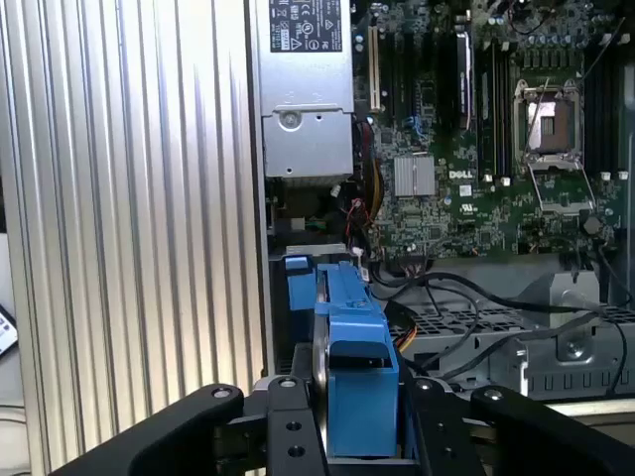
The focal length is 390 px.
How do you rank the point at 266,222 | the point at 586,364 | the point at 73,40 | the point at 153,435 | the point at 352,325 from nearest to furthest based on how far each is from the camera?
the point at 153,435 → the point at 352,325 → the point at 266,222 → the point at 586,364 → the point at 73,40

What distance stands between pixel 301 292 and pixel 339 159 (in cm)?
10.1

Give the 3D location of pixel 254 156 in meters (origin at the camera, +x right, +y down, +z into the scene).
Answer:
(-0.044, -0.060, 0.271)

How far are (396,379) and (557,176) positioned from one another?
0.421m

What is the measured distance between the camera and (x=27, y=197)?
422 millimetres

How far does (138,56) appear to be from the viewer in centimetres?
42.2

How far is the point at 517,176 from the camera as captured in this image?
1.417ft

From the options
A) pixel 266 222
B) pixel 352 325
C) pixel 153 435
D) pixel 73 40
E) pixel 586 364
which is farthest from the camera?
pixel 73 40

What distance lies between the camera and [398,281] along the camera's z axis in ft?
1.408

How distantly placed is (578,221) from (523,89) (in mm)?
161

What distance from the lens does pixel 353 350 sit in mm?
115

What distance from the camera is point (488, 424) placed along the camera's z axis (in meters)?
0.106

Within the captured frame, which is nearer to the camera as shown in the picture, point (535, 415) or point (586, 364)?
point (535, 415)

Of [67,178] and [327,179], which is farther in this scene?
[67,178]

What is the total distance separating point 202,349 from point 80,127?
279 millimetres

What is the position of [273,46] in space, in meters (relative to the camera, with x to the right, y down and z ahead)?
(-0.031, -0.136, 0.270)

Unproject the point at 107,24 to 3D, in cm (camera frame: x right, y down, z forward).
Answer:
(-22.7, -23.6, 41.8)

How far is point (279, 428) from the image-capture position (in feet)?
0.300

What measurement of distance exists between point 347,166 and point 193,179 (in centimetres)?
22.2

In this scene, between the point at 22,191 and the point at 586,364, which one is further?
the point at 22,191

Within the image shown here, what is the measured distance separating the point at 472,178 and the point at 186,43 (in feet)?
1.138

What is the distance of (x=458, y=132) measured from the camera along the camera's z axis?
42.4 centimetres

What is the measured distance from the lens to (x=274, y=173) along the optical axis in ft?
0.907
